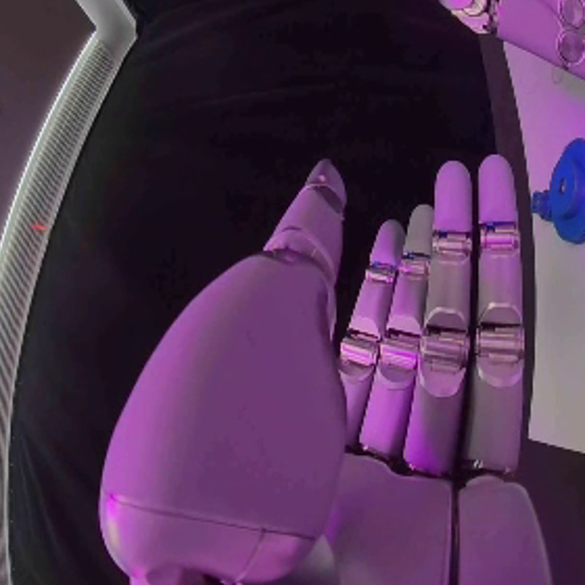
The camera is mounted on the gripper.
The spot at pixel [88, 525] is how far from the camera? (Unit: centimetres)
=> About 66.5 cm.
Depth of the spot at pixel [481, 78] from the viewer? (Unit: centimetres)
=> 55.7 cm, roughly.
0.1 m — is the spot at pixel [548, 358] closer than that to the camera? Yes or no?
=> No.
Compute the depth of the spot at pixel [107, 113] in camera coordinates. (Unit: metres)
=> Close to 1.065 m.
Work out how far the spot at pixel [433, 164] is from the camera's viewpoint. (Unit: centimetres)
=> Around 55.3 cm.
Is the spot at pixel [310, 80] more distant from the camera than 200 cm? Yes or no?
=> No.
